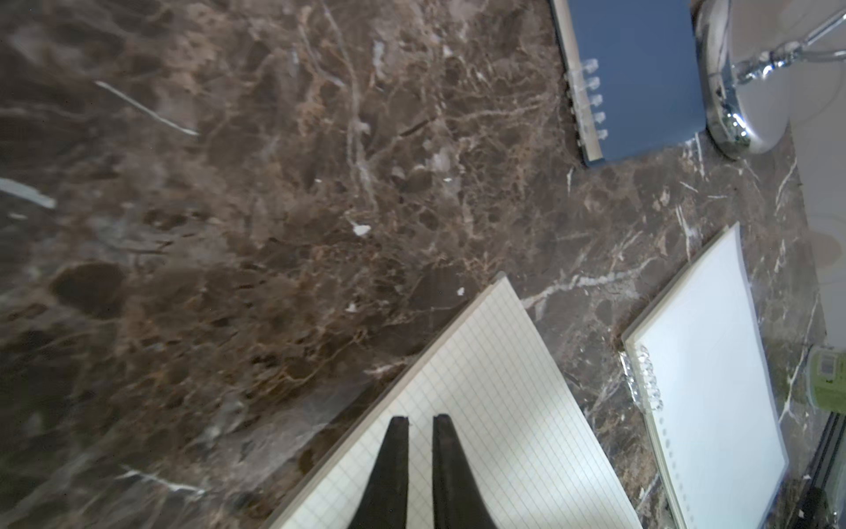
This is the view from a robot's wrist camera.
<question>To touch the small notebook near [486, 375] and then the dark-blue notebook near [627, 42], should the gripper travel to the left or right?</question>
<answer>right</answer>
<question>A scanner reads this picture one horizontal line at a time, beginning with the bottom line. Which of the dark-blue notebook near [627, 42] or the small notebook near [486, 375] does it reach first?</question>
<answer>the small notebook</answer>
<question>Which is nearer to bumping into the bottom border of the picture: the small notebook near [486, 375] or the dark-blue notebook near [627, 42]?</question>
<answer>the small notebook</answer>
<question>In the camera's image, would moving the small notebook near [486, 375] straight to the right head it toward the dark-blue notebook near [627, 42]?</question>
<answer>yes</answer>
